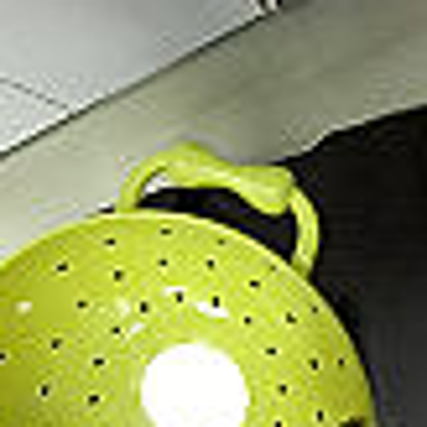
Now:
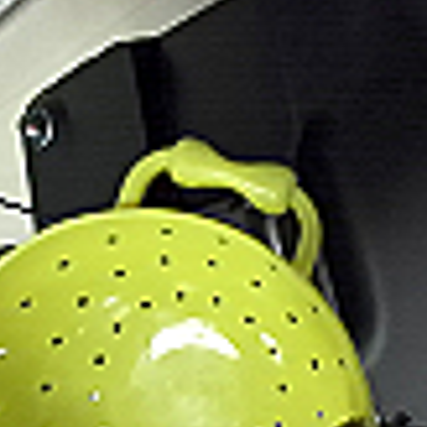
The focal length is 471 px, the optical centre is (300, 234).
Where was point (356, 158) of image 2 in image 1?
[386, 345]
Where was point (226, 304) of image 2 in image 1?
moved
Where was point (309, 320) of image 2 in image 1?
moved
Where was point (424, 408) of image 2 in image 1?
out of view
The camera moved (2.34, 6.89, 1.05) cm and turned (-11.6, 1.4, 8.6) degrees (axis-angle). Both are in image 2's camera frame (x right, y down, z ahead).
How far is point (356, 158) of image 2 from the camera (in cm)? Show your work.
Match in image 1: (386, 345)
Lens distortion: small
With the camera's turn undone = (386, 345) rotated by (11.6, -1.4, -8.6) degrees = (380, 235)
Parallax in y = 235 - 158 = 77 px
Pixels from centre = 235 - 234 = 1 px
Depth = (focal length · move down - pixels from centre · move ahead) / parallax = (471 · 6.89 - 1 · 1.05) / 77 = (3245.19 - 1.05) / 77 = 3244.14 / 77 = 42.1 cm
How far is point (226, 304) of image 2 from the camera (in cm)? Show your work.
Match in image 1: it moved, so can't triangulate
Estimated depth ≈ 15.5 cm
